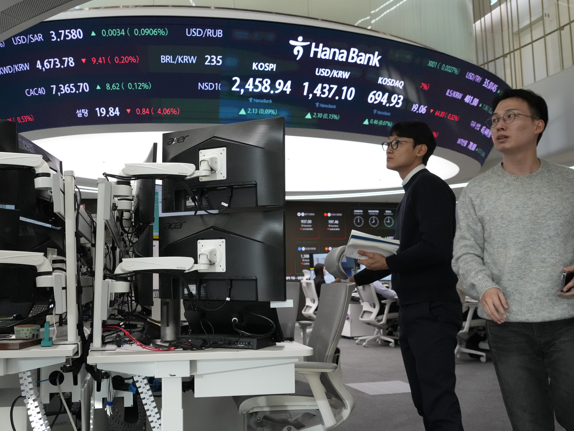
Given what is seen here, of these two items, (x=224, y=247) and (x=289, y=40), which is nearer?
(x=224, y=247)

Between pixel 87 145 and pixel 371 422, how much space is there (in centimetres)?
410

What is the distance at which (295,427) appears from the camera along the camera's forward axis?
84.8 inches

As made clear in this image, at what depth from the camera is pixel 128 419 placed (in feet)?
6.42

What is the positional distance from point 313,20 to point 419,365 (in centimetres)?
354

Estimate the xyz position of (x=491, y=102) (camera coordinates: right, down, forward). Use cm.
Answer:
(82, -45, 213)

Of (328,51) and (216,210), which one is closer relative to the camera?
(216,210)

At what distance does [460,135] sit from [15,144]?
472cm

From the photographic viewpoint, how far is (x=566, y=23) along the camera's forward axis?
674 centimetres

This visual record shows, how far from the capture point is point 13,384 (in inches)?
79.4

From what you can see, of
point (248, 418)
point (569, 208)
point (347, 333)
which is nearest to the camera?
point (569, 208)

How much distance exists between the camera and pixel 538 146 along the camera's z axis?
699cm

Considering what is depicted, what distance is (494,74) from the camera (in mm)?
5836

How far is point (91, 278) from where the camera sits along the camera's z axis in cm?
251

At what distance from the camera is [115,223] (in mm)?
2531

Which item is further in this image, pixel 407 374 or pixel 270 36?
pixel 270 36

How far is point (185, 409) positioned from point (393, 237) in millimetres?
1303

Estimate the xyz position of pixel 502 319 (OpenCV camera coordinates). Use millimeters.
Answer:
(579, 280, 1413)

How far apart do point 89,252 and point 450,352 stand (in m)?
1.90

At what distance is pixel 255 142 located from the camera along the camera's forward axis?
5.79 ft

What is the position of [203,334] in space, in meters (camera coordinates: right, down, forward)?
(-0.29, 0.41, 1.80)

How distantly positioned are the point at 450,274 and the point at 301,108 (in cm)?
294

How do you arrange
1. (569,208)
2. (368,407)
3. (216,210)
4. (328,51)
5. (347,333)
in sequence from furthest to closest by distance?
1. (347,333)
2. (328,51)
3. (368,407)
4. (216,210)
5. (569,208)
